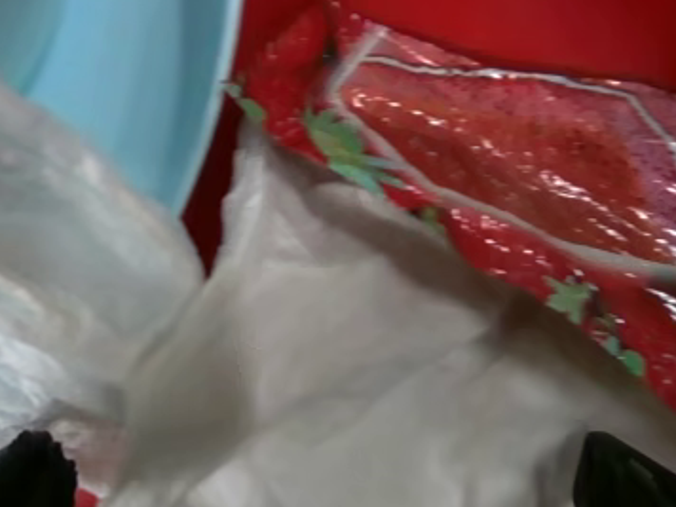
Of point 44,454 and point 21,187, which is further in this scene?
point 44,454

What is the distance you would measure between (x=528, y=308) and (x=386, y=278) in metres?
0.022

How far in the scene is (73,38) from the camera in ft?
0.320

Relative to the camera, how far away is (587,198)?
9.0 centimetres

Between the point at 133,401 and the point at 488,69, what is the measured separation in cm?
7.0

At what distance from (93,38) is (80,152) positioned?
4.3cm

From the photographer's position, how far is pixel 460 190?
0.287ft

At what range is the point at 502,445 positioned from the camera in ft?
0.301

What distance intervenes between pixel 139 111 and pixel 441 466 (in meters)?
0.073

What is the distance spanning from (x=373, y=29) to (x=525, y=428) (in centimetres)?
6.6

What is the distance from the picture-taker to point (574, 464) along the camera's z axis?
0.307ft

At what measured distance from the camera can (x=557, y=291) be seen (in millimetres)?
84

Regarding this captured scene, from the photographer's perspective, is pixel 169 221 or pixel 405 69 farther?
pixel 405 69

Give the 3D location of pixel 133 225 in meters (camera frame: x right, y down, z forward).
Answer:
(-0.023, -0.003, 0.069)

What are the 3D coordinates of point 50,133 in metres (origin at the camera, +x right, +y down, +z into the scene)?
(-0.029, -0.012, 0.061)

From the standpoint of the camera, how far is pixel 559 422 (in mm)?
93

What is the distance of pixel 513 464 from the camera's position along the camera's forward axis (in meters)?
0.092

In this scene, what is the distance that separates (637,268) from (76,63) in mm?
92

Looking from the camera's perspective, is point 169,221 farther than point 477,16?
No

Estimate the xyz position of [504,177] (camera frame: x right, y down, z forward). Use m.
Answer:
(0.024, -0.011, 0.091)

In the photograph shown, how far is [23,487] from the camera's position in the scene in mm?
82
